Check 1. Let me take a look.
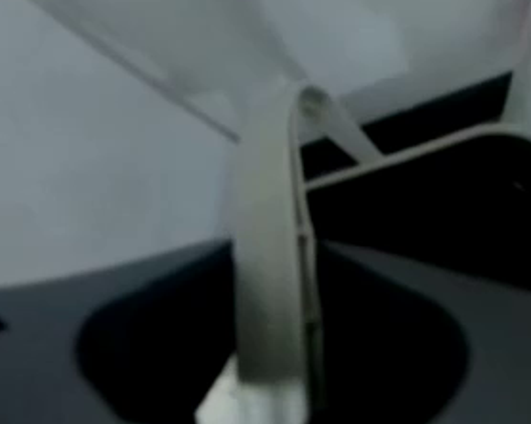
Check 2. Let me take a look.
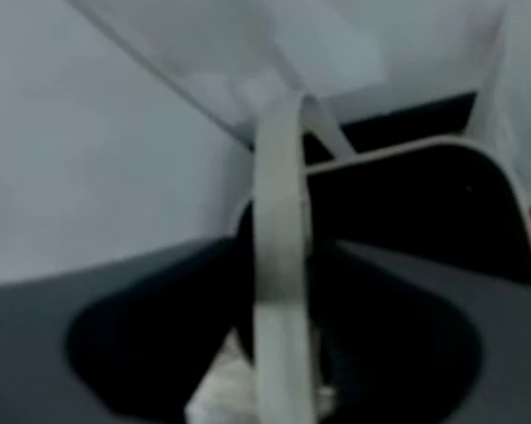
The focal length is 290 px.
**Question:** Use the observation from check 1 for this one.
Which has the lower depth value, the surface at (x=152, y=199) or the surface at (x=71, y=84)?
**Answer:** The surface at (x=71, y=84).

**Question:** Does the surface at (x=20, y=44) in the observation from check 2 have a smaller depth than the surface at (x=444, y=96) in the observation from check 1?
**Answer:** Yes.

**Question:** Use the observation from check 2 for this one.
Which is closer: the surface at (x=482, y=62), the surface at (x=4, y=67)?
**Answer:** The surface at (x=4, y=67).

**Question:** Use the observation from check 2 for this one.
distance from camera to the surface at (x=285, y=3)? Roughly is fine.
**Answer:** 7 inches.

